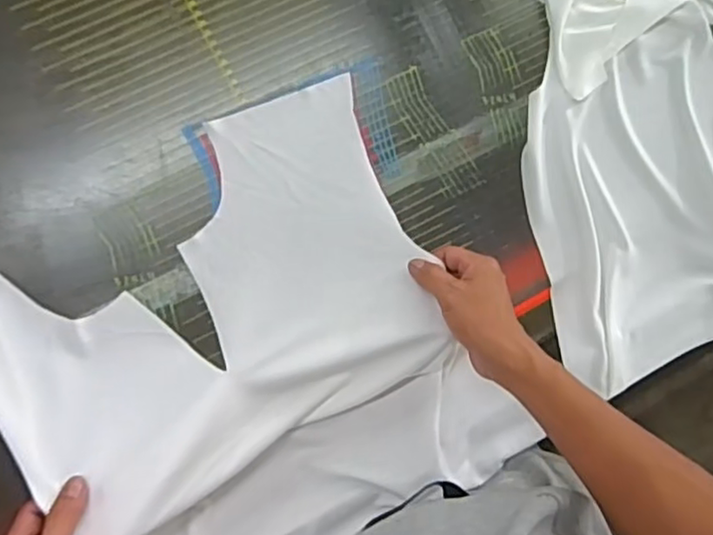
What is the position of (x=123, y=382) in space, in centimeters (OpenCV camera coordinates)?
(-20.2, 10.0, 62.2)

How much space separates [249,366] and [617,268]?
37.6cm

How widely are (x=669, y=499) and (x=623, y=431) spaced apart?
5.5 cm

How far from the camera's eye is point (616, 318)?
0.631m

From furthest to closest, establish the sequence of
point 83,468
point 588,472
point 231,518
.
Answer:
point 231,518
point 83,468
point 588,472

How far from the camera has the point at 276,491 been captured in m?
0.656

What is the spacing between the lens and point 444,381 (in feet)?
2.112

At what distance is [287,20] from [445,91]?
0.550 ft

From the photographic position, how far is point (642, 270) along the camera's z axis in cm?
63.9

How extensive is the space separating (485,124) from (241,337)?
31.4 centimetres

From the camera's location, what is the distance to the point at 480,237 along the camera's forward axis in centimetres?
64.9

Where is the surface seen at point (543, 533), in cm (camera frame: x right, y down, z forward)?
(13.5, 18.9, 45.8)

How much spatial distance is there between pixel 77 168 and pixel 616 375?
0.549 m

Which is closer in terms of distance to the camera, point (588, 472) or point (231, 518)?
point (588, 472)

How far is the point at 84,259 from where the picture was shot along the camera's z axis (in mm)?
637

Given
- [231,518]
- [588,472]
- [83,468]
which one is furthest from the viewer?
[231,518]

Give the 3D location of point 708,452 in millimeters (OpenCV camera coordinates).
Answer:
(835, 441, 1453)

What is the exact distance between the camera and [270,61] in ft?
2.061

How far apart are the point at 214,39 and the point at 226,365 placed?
0.304m

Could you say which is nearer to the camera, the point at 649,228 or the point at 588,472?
the point at 588,472

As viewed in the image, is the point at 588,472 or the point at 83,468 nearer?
the point at 588,472

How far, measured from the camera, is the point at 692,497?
42.7cm

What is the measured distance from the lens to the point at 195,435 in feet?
1.967
